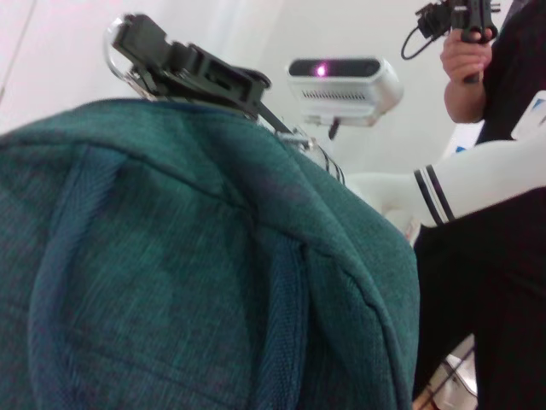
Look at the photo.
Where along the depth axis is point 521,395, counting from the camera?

approximately 0.91 meters

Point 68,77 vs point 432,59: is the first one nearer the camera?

yes

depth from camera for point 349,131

approximately 1.60 meters

